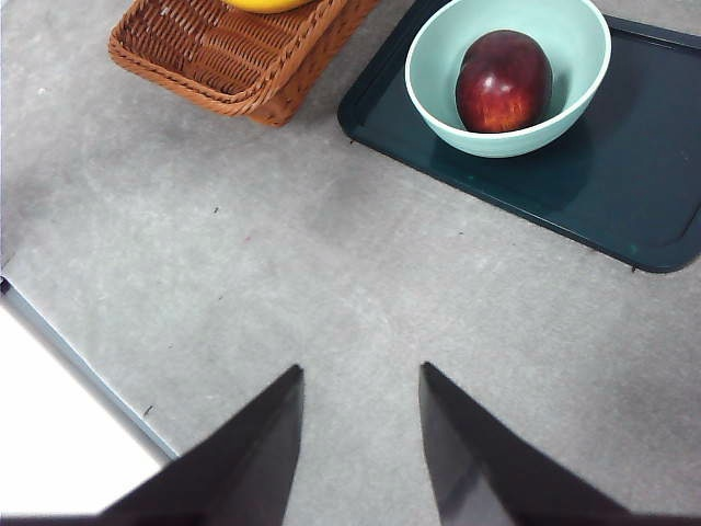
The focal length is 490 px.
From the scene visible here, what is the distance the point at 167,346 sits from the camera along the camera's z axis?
1.196 feet

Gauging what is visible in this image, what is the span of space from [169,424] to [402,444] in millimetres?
163

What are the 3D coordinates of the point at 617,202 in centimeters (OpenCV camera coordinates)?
(15.9, -3.7, 30.5)

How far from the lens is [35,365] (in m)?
0.40

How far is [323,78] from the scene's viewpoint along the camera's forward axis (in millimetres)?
421

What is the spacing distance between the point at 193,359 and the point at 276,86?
0.20 m

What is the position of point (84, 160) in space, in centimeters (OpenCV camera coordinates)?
(-26.0, -9.6, 47.1)

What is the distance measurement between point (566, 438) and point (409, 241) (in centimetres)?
15.2

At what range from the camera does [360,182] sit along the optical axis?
1.215 feet

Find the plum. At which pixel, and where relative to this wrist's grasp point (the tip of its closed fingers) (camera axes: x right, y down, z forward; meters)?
(504,81), offset (0.085, -0.136, 0.170)

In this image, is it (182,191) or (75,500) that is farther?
(182,191)

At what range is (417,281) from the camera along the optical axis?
0.33 m

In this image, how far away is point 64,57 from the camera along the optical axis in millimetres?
548

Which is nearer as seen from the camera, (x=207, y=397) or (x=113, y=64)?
(x=207, y=397)

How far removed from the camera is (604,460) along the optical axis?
0.848 feet

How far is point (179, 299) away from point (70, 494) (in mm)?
150

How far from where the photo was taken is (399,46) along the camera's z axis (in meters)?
0.41

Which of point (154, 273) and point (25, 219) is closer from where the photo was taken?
point (154, 273)
